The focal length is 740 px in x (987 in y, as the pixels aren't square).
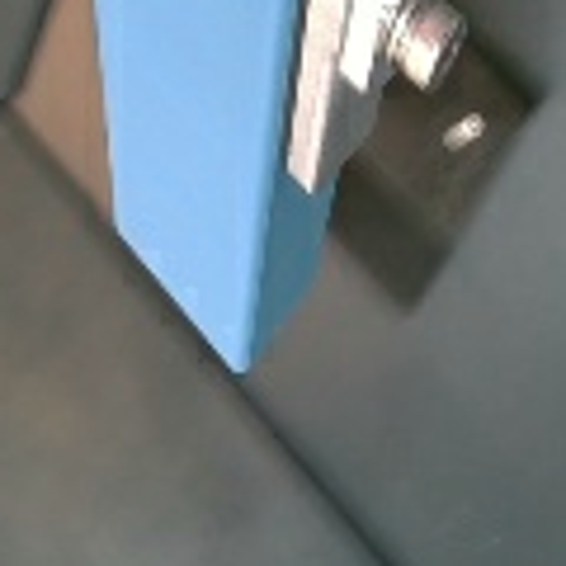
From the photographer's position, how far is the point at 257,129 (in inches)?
4.94

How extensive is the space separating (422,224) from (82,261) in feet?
0.759

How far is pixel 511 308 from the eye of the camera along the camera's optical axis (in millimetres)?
414

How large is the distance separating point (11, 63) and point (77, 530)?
0.811ft

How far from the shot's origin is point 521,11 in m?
0.378

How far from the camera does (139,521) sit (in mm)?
463

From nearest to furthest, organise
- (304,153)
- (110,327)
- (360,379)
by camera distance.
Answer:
(304,153) < (360,379) < (110,327)

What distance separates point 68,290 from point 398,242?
226 mm

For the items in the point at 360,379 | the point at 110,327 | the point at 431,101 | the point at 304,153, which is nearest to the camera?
the point at 304,153

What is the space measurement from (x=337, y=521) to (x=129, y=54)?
367 millimetres

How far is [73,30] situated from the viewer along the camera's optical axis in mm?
489

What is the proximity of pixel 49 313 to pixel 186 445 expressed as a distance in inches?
4.51

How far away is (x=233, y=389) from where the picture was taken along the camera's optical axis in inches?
19.48

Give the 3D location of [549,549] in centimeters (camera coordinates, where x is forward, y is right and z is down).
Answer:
(43.6, 14.3, 10.7)

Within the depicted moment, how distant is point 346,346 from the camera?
1.501ft

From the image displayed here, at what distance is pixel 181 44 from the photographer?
12.8cm

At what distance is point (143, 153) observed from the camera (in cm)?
15.9

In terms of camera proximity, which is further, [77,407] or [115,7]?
[77,407]

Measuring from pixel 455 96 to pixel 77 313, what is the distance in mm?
264

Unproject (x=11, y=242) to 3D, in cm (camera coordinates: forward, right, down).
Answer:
(50.0, -19.1, -2.0)

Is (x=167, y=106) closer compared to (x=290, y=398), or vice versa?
(x=167, y=106)

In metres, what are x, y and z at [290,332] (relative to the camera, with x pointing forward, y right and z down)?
(0.471, 0.003, 0.022)
